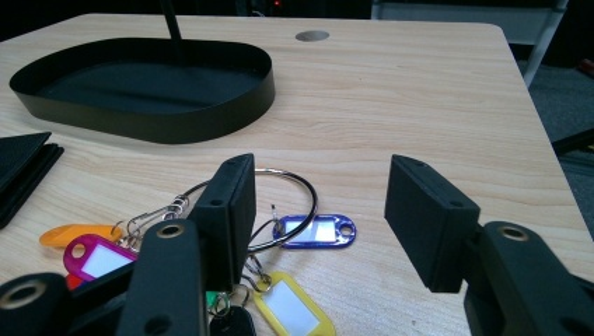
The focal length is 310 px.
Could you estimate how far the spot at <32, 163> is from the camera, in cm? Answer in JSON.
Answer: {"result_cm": 23.9}
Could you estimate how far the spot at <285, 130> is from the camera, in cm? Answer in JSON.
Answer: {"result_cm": 25.9}
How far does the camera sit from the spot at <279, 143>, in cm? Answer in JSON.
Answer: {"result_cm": 24.6}
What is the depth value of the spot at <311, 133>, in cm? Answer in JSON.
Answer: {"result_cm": 25.3}
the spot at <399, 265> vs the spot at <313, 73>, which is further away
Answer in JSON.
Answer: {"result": "spot at <313, 73>"}
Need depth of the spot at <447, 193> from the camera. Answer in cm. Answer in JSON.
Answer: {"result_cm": 8.0}
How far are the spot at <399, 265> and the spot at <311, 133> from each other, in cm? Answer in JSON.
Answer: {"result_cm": 13.0}
